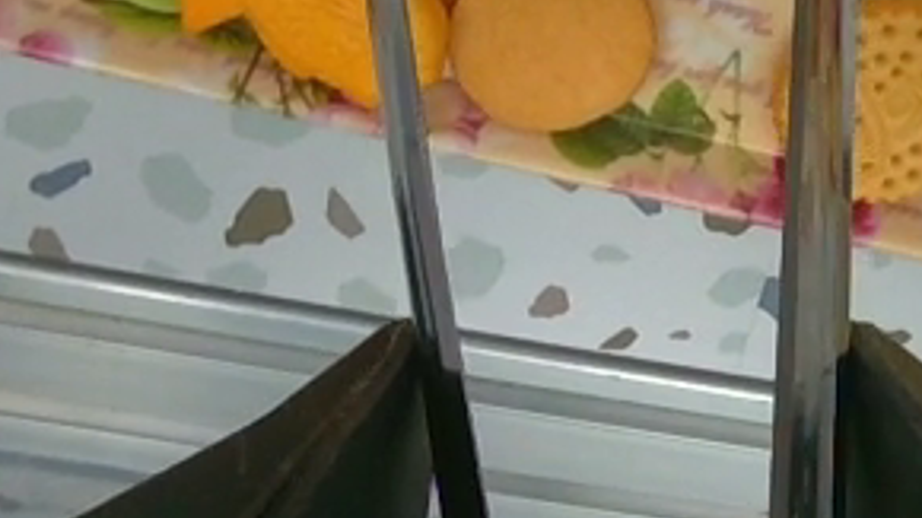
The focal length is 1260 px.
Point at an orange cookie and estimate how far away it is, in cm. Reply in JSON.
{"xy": [551, 23], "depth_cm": 25.9}
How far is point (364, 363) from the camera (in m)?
0.128
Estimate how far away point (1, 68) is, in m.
0.274
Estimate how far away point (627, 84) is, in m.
0.265
